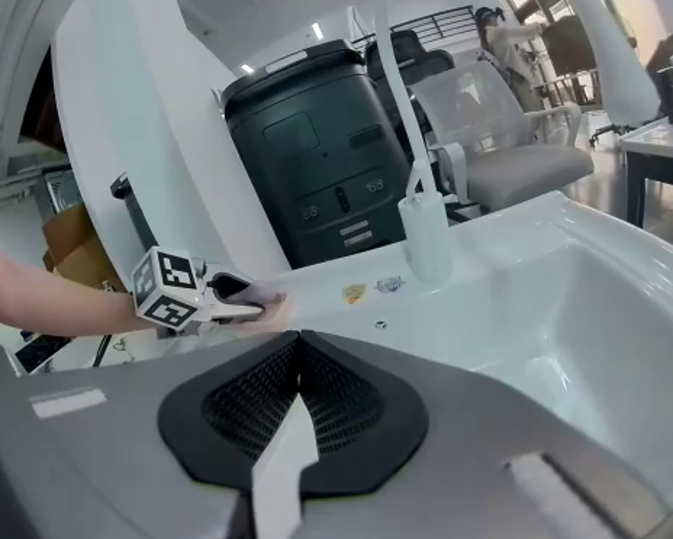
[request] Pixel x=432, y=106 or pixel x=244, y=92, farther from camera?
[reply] pixel x=432, y=106
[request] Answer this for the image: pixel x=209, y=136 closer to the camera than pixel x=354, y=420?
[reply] no
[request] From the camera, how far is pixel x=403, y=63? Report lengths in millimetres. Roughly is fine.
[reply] 735mm
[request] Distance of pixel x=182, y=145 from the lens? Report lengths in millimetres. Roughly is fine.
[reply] 342mm
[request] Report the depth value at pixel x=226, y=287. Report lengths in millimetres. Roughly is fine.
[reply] 345mm
